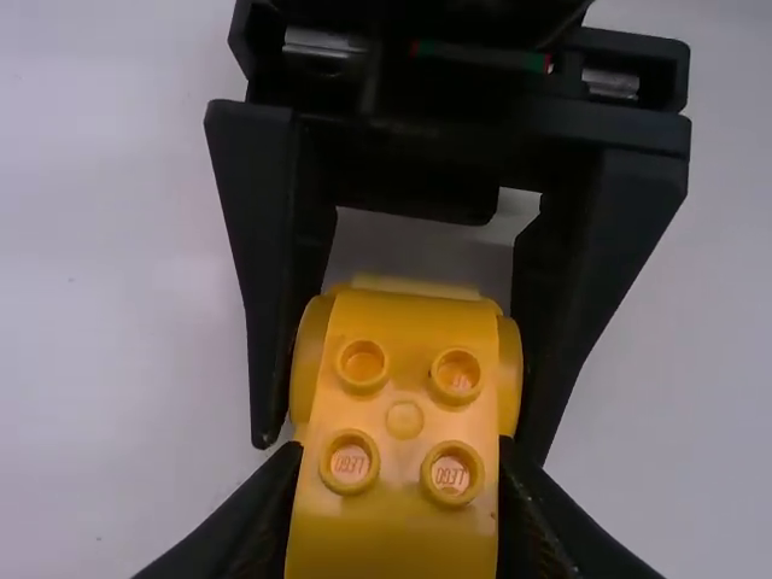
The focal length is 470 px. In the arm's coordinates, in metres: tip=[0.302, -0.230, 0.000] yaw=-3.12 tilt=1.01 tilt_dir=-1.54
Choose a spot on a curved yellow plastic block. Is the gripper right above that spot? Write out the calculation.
Curved yellow plastic block: pixel (408, 368)
Where the gripper would land: (398, 464)
Error right in the picture ≈ 0.001 m
Error up in the picture ≈ 0.013 m
Picture right, in the arm's axes = (cos(yaw), sin(yaw)) = (cos(-3.12), sin(-3.12)) = (-1.000, -0.022)
Picture up, in the arm's axes = (-sin(yaw), cos(yaw)) = (0.022, -1.000)
Move = error right × picture right + error up × picture up = 0.001 × (-1.000, -0.022) + 0.013 × (0.022, -1.000) = (-0.001, -0.013) m
Target = tip + move = (0.302, -0.230) + (-0.001, -0.013) = (0.301, -0.243) m
Length of the move = √((-0.001)² + (-0.013)²) = 0.013 m
Lined up (within 0.02 m)? 0.013 < 0.02, so yes
